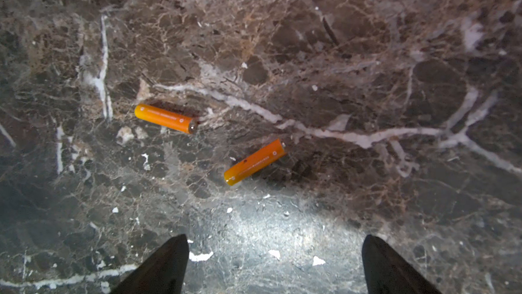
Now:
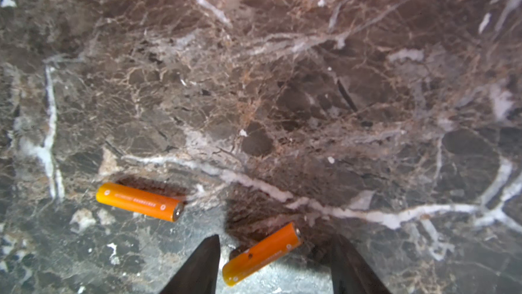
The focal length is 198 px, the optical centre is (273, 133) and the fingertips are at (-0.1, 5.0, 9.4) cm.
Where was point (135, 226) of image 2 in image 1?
[161, 140]
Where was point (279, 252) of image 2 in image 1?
[267, 158]
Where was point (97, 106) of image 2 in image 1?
[136, 45]
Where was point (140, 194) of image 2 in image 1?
[165, 111]
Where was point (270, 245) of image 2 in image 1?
[260, 152]
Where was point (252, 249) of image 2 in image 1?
[247, 157]
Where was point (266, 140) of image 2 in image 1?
[262, 71]
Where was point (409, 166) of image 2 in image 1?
[382, 93]
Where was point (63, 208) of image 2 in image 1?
[111, 125]
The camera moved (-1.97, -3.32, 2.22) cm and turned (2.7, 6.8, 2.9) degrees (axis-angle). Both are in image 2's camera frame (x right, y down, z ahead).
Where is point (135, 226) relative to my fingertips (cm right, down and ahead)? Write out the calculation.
In image 1: (161, 140)
Lens distortion: small, but non-square pixels can throw off triangulation
Depth ~ 11.2 cm
Right of the camera ~ -7.8 cm
Down from the camera ~ 4.9 cm
Offset = (right, down, depth) - fingertips = (-7.8, 4.9, 11.2) - (-0.1, 5.0, 9.4) = (-7.7, -0.1, 1.8) cm
If I closed now, would that point be between the fingertips? no
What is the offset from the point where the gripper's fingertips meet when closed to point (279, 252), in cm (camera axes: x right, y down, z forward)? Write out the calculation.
In image 1: (267, 158)
Lens distortion: small
Corrected for the turn = (267, 158) rotated by (-2.7, -6.8, -2.9) degrees = (245, 169)
Disparity in y = 169 - 252 = -83 px
Pixels from centre = 169 - 133 = 36 px
Depth = (focal length * move down - pixels from centre * move ahead) / disparity = (198 * (-3.32) - 36 * 2.22) / (-83) = (-657.36 - 79.92) / (-83) = -737.28 / (-83) = 8.9 cm
Right of the camera ~ 0.3 cm
Down from the camera ~ 5.0 cm
Offset = (right, down, depth) - fingertips = (0.3, 5.0, 8.9) - (-0.1, 5.0, 9.4) = (0.4, 0.0, -0.5) cm
If I closed now, would that point be between the fingertips? yes
